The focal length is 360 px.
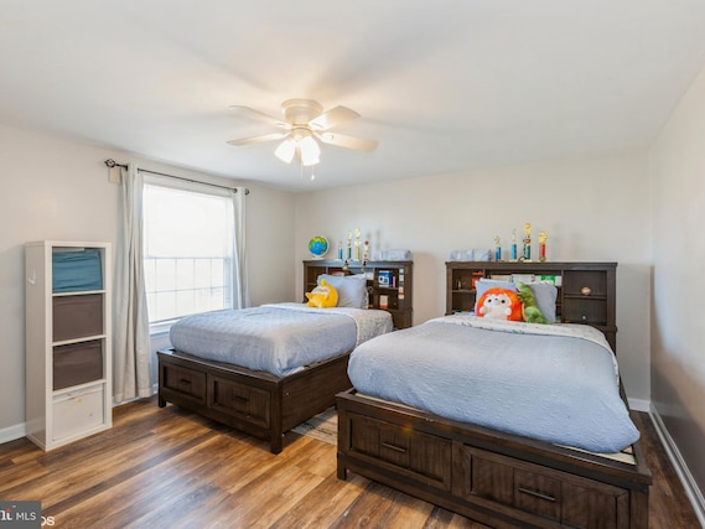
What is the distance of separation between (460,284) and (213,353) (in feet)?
8.62

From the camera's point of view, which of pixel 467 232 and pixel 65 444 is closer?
pixel 65 444

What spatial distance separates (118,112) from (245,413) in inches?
92.4

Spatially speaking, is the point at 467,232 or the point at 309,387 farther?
the point at 467,232

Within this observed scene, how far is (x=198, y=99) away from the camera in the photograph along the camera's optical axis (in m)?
2.31

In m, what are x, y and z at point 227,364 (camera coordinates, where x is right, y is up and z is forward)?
(-1.02, -0.82, 2.97)

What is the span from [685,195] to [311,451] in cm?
300

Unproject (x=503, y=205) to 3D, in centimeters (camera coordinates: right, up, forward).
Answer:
(164, 65, 396)

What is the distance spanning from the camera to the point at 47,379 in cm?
264

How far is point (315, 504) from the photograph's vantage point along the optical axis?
6.73 feet

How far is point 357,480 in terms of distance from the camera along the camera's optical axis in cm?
229

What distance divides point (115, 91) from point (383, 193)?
313 cm

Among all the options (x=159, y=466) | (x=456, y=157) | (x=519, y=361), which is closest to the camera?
(x=519, y=361)

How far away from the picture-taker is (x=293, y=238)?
18.0ft

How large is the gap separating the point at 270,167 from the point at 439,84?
233cm

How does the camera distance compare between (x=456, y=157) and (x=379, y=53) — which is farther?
(x=456, y=157)

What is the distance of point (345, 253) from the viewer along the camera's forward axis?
5.03 m

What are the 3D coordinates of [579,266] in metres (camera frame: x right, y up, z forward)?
(2.09, -0.02, 3.35)

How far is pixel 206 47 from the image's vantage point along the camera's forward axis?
175cm

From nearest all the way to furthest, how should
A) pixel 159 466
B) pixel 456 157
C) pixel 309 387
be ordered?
pixel 159 466 < pixel 309 387 < pixel 456 157

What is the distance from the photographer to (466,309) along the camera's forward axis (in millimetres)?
4010

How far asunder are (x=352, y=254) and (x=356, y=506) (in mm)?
3281

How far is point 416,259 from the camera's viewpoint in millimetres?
4478
